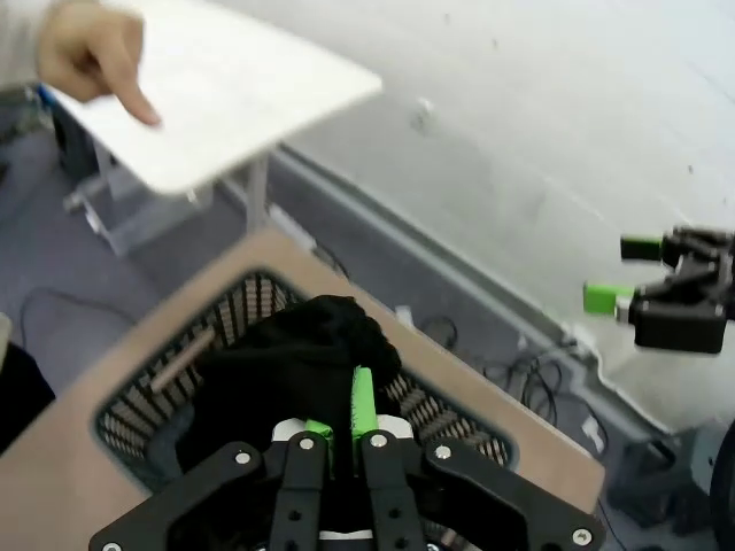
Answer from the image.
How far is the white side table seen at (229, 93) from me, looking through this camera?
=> Approximately 0.75 meters.
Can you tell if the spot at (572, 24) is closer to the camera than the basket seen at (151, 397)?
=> No.
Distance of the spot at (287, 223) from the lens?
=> Approximately 1.69 meters.
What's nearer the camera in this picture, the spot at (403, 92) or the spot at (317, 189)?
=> The spot at (403, 92).
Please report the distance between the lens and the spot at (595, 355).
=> Approximately 1.54 meters.
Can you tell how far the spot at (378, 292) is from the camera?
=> Approximately 1.64 meters.
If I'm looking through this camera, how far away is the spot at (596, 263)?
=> Approximately 1.36 meters.
